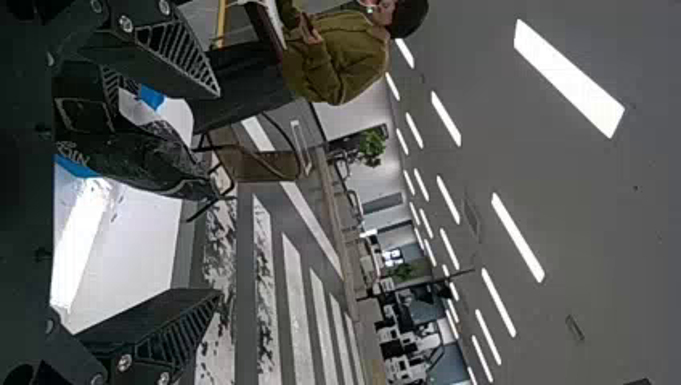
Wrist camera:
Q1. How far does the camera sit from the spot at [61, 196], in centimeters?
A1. 43.0

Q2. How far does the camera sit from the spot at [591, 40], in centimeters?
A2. 225.2

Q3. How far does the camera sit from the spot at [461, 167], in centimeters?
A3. 590.9

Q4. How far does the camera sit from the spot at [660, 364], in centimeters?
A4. 250.5

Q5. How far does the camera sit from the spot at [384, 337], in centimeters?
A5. 900.5

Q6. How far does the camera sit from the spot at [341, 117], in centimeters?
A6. 918.4

